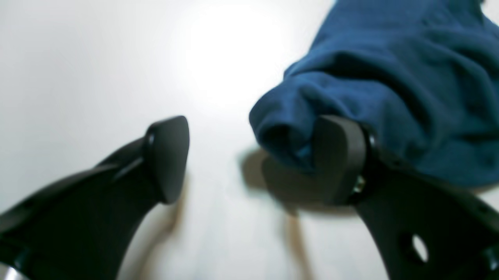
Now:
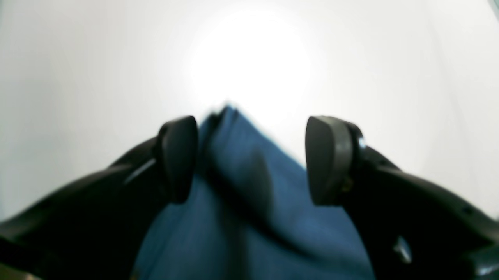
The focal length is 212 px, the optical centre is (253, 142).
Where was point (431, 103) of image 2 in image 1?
out of view
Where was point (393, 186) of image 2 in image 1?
on the gripper
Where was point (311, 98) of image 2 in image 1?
out of view
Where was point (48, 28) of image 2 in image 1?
out of view
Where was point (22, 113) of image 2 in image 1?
out of view
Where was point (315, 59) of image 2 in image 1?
out of view
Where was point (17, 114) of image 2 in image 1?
out of view
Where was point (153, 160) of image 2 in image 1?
on the gripper
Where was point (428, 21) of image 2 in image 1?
out of view
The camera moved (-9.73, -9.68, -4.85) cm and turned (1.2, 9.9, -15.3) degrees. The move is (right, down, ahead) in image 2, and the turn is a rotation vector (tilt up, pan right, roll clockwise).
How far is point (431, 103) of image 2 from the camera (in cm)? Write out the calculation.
Match in image 1: out of view, so can't triangulate
Depth ≈ 26.4 cm
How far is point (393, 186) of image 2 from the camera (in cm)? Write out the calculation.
Match in image 1: it moves with the camera, so can't triangulate
Depth ≈ 6.3 cm
